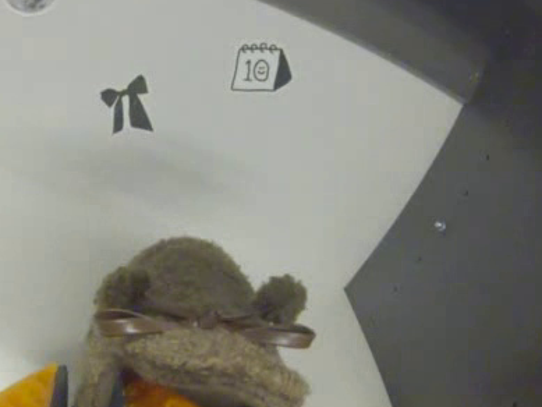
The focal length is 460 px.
which one is more distant the spot at pixel 318,71 or the spot at pixel 31,251
Tell me briefly.
Probably the spot at pixel 318,71.

Say which is nearer to the lens: the spot at pixel 22,393 or the spot at pixel 39,152. Answer in a sentence.
The spot at pixel 22,393 is closest.

Of the spot at pixel 279,271 and the spot at pixel 46,385, which is a longer way from the camera? Tell me briefly.
Farther: the spot at pixel 279,271

Estimate the true distance between the spot at pixel 46,385 and the spot at pixel 279,271. I need it in millimeters. No need to be exact. Tell me briefly.
Somewhere around 273 mm.

Give the depth of the spot at pixel 39,176 relative to the camera. I need it in millimeters. No need to be exact. Tell me briefly.
Somewhere near 307 mm.

In three-dimensional space, how far apart are the spot at pixel 39,152 and the spot at pixel 31,251 (millimeters)? No need to be exact. Tell me briefly.
Close to 106 mm.

